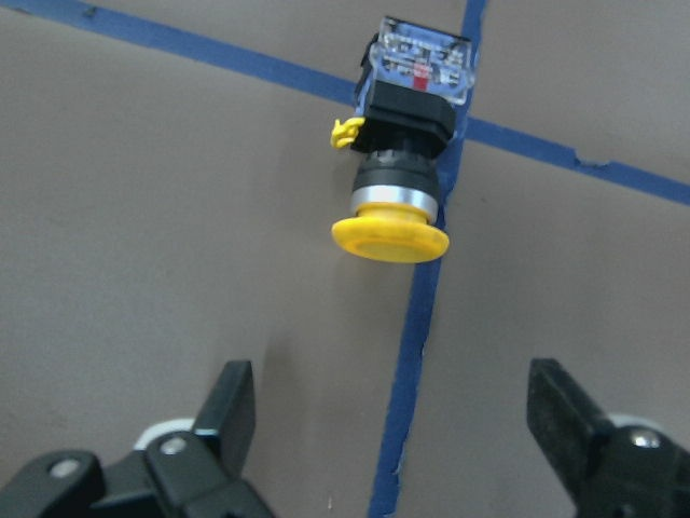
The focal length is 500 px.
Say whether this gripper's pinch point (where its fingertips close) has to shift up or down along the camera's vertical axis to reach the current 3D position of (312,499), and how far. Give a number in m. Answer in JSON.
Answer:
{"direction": "down", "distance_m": 0.043}

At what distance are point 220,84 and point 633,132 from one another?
17.5 cm

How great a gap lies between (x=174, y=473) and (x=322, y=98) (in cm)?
14.1

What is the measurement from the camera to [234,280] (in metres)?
0.175

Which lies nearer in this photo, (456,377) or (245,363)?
(245,363)

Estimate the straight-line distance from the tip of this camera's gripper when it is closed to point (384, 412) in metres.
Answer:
0.026

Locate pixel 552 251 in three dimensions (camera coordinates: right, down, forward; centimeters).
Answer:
(8.0, -0.2, 20.3)

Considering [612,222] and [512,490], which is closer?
[512,490]

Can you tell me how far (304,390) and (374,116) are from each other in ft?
0.313

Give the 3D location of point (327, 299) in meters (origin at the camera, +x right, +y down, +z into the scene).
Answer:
(-0.009, 0.015, 0.181)

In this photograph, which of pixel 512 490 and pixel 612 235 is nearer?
pixel 512 490

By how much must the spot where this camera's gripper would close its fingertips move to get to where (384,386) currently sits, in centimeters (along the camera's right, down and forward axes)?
(0.0, 0.8, 2.2)

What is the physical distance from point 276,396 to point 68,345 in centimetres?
6.9

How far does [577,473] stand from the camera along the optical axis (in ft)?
0.374

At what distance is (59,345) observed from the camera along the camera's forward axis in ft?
0.527

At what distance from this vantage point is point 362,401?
17.8cm

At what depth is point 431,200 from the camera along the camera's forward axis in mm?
163

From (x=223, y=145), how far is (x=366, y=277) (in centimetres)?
7.0

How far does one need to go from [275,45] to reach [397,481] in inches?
6.51

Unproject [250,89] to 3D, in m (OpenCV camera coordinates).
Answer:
(-0.038, -0.062, 0.186)

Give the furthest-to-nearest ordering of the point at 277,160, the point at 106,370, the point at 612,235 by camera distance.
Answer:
the point at 612,235, the point at 277,160, the point at 106,370

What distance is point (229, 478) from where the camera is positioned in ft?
0.288

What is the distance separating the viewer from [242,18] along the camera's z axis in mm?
189

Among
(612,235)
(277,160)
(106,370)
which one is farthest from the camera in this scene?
(612,235)

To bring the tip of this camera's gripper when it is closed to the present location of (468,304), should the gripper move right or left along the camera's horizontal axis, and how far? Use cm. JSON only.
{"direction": "right", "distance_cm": 3.2}

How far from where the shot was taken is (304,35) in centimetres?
19.4

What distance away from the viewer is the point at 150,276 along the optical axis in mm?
169
